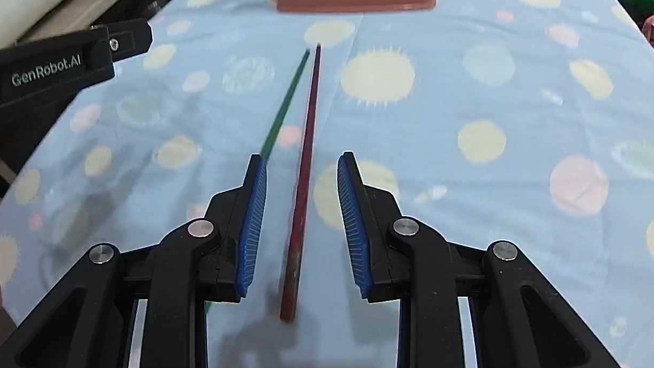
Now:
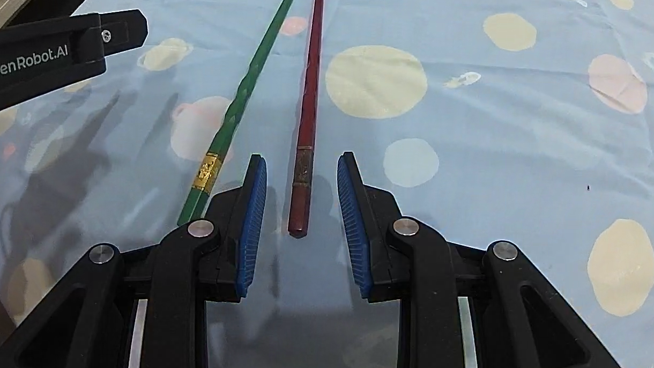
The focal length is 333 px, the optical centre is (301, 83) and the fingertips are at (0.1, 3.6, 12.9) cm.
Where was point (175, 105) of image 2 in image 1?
[185, 204]
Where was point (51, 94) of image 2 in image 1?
[73, 171]
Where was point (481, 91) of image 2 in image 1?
[446, 206]
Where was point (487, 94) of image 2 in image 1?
[451, 208]
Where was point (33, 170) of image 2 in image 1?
[58, 244]
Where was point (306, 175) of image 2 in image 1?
[295, 274]
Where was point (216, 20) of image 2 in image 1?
[220, 122]
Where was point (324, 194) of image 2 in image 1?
[309, 291]
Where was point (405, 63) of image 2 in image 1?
[383, 179]
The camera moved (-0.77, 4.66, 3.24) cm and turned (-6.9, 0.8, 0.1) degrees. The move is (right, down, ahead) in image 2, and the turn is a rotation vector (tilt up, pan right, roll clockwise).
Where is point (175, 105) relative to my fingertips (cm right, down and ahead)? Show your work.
In image 1: (185, 204)
Lens distortion: too large to triangulate
Estimated depth ≈ 18.8 cm
Right of the camera ≈ -7.5 cm
Down from the camera ≈ 1.4 cm
Offset = (right, down, depth) − fingertips = (-7.5, 1.4, 18.8) − (0.1, 3.6, 12.9) = (-7.6, -2.2, 5.9) cm
Between the fingers? no
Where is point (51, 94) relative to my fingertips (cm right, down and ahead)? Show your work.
In image 1: (73, 171)
Lens distortion: too large to triangulate
Estimated depth ≈ 22.7 cm
Right of the camera ≈ -21.6 cm
Down from the camera ≈ 1.0 cm
Offset = (right, down, depth) − fingertips = (-21.6, 1.0, 22.7) − (0.1, 3.6, 12.9) = (-21.7, -2.6, 9.8) cm
Between the fingers? no
